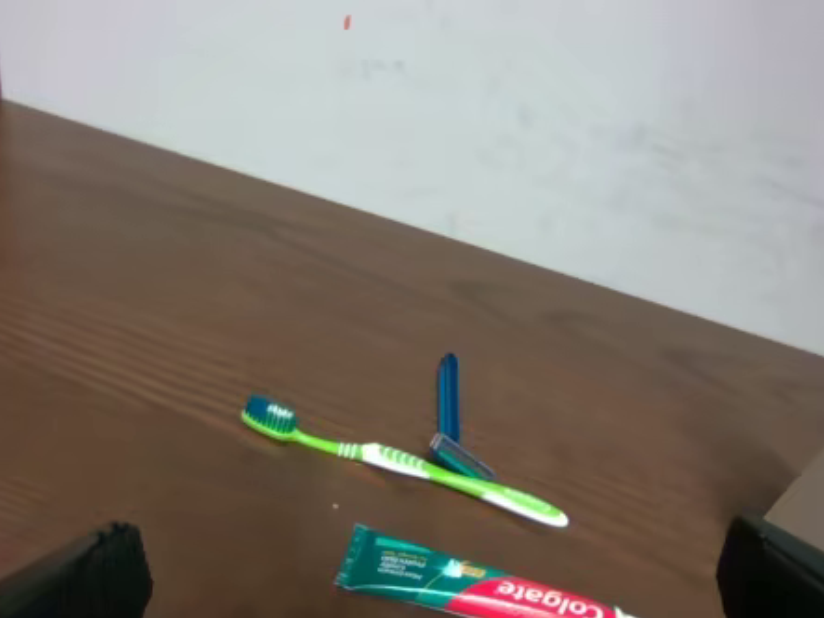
Tell me which is closer to the gripper: the toothbrush located at column 268, row 417 or the toothpaste located at column 391, row 568. Return JSON.
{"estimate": "toothpaste"}
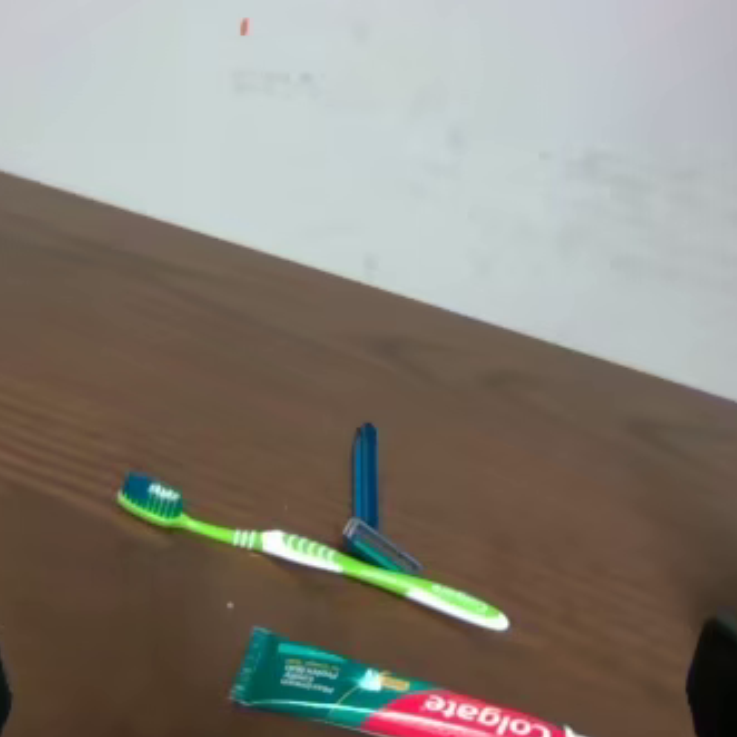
Tell me which is closer to the gripper: the toothbrush located at column 150, row 499 or the toothpaste located at column 297, row 680. Return JSON.
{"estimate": "toothpaste"}
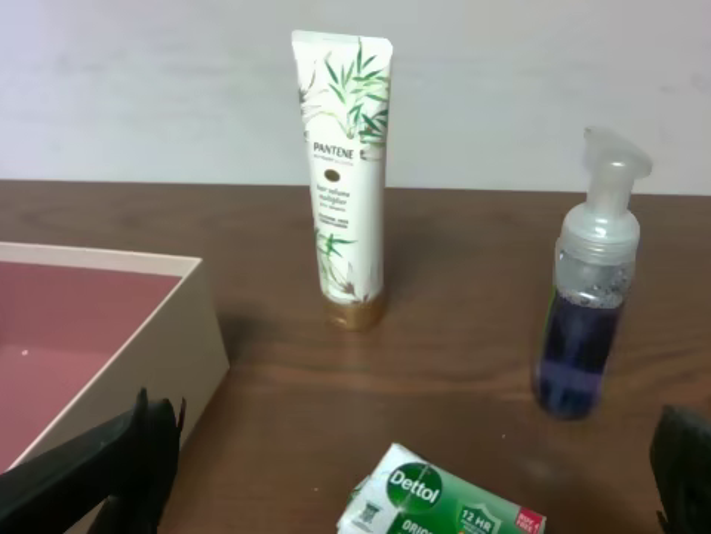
Tell me which is closer to the gripper: the Dettol soap box located at column 412, row 499 or the white Pantene tube located at column 344, row 61. Return JSON.
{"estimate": "Dettol soap box"}
